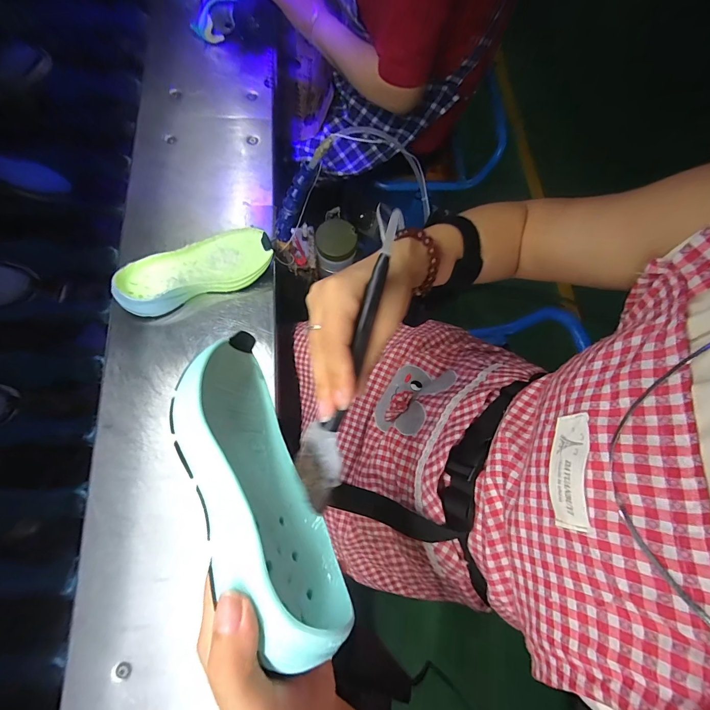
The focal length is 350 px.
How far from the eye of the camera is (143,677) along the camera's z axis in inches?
15.63

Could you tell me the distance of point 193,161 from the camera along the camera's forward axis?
622 mm

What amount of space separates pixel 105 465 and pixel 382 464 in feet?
1.19

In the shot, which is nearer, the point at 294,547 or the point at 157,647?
the point at 294,547

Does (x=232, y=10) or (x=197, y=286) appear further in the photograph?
(x=232, y=10)

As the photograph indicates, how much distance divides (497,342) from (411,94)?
1.541 feet

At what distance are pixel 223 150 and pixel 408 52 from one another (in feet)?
1.20

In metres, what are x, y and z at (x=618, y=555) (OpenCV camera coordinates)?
(0.132, 0.101, 0.176)

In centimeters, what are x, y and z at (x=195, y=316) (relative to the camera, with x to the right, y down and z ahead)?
(-24.4, -5.9, 53.5)

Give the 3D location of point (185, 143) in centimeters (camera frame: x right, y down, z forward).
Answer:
(-30.6, -38.1, 63.2)

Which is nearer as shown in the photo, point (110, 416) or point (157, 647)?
point (157, 647)

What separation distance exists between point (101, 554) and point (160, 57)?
902 millimetres

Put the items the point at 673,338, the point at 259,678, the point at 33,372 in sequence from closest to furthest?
the point at 259,678 → the point at 673,338 → the point at 33,372

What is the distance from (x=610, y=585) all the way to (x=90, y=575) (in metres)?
0.52

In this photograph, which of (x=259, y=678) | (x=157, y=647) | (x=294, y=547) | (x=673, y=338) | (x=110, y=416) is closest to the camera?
(x=259, y=678)

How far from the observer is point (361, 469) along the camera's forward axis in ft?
1.45

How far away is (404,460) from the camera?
393 millimetres

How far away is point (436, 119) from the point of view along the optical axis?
73.5 cm

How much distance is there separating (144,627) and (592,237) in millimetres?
606

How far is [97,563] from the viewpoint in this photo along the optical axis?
0.42 metres

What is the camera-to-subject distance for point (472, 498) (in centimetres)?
32.7

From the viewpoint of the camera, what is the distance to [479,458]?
1.093 feet

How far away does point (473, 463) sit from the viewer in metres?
0.33
